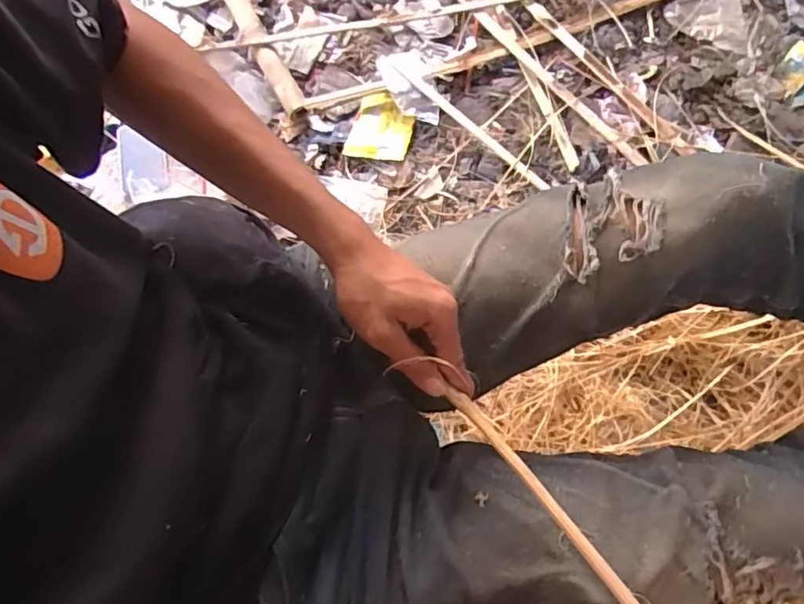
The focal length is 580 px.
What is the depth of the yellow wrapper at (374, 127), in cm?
98.1
